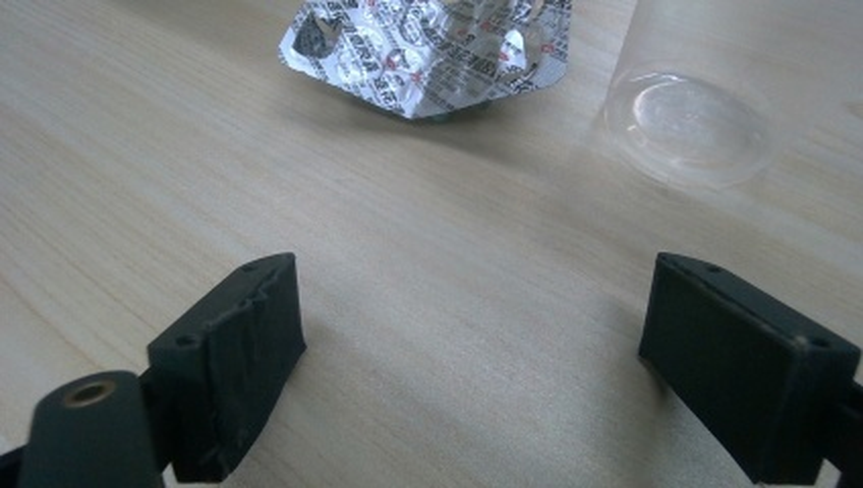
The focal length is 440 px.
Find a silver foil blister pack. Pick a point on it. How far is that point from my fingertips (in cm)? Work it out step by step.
Where the fingertips would meet: at (465, 269), depth ≈ 11.2 cm
Silver foil blister pack: at (430, 55), depth ≈ 12.4 cm
Forward = object depth - fingertip depth = 12.4 - 11.2 = 1.2 cm
Right of the fingertips ≈ -0.9 cm
Down from the fingertips ≈ -5.9 cm
Distance = sqrt(forward^2 + right^2 + down^2) = sqrt(1.2^2 + (-0.9)^2 + (-5.9)^2) = 6.1 cm
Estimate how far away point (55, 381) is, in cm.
10.1
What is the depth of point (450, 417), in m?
0.10
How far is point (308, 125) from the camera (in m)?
0.14
